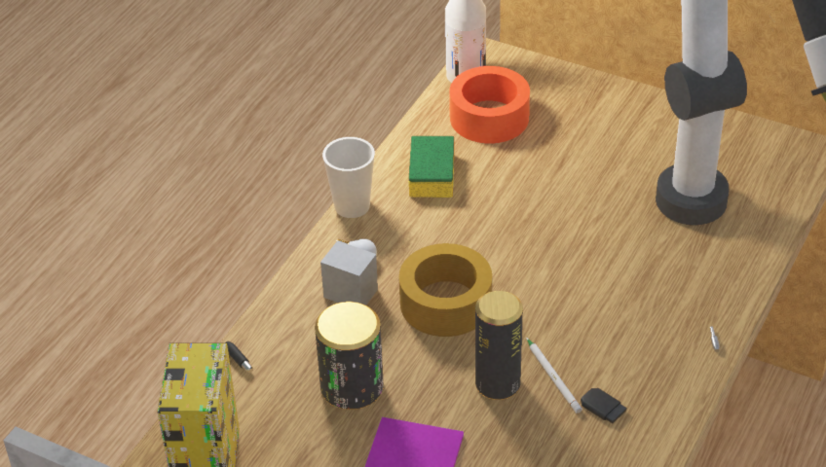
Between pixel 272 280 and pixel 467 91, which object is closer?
pixel 272 280

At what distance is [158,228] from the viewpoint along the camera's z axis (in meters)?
3.060

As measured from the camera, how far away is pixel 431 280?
6.821ft

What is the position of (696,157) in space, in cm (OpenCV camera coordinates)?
(35.5, -9.6, 209.2)

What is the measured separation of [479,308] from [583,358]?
0.189 m

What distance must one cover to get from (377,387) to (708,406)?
38.2 cm

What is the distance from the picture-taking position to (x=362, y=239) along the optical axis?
210.0cm

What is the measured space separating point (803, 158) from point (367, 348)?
0.718 metres

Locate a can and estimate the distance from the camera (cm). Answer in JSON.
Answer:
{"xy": [350, 355], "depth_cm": 186.9}

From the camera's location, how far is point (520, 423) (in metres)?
1.916

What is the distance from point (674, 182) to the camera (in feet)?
7.042

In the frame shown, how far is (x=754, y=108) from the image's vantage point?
2.461m

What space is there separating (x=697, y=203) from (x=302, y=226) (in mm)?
1086

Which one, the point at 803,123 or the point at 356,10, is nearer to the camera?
the point at 803,123

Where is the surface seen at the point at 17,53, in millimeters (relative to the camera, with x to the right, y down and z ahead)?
(-818, -373, 3457)

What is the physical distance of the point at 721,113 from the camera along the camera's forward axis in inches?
80.84

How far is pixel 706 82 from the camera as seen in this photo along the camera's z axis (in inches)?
79.12

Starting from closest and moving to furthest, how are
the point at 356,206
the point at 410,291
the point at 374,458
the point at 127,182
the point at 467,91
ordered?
the point at 374,458 → the point at 410,291 → the point at 356,206 → the point at 467,91 → the point at 127,182
